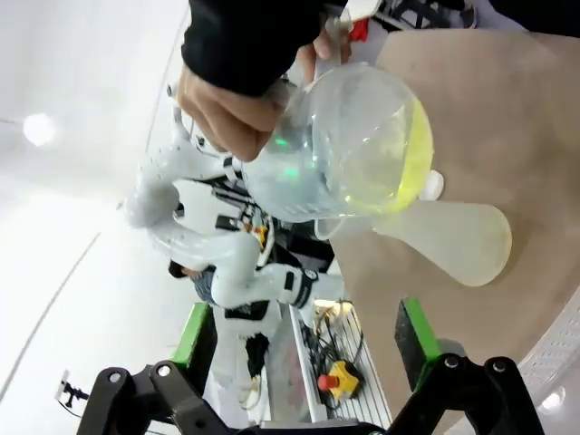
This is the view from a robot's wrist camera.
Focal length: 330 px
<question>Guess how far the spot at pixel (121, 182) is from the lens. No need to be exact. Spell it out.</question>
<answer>Four thousand eight hundred forty-seven millimetres</answer>
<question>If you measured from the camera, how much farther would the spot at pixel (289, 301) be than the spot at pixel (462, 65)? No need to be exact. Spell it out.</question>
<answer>Four hundred seventy-one millimetres</answer>
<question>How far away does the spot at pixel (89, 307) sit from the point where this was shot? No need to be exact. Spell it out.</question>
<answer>Two thousand six hundred thirty-three millimetres</answer>
